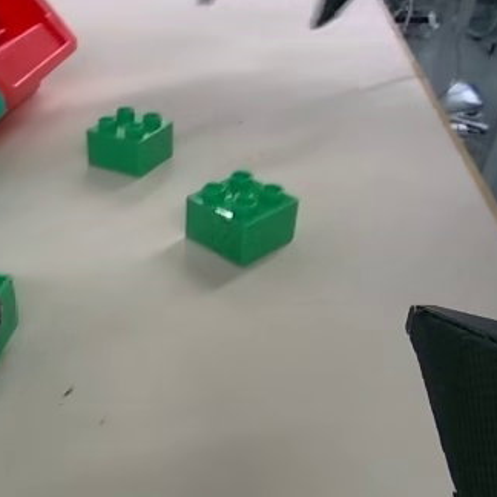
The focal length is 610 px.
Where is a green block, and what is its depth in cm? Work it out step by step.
Location: (243, 218)
Opposite edges: (195, 193), (288, 240)
Span in the image = sqrt((288 - 195)**2 + (240 - 193)**2) = 104 px
Real span ~ 4.1 cm
Distance = focal length * real span / span in the image = 610 * 4.1 / 104 = 24.0 cm
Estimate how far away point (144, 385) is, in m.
0.181
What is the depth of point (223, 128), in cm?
34.4
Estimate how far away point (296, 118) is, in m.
0.354
